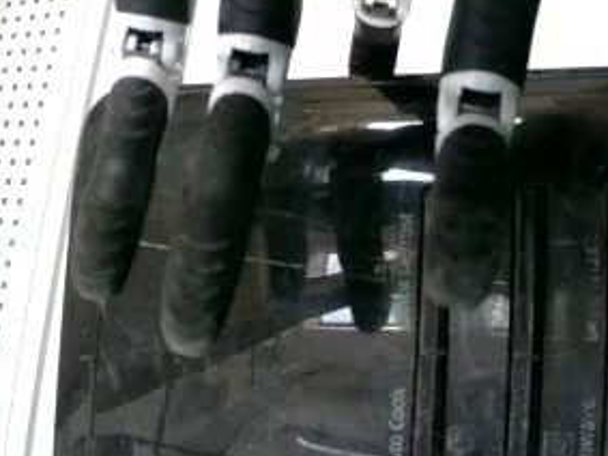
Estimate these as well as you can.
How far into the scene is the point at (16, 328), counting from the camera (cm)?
62.6 cm.

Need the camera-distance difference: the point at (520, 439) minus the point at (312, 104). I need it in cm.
-2.3 cm.

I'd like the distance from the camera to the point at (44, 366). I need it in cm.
61.0 cm.

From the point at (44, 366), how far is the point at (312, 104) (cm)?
51.0 cm.

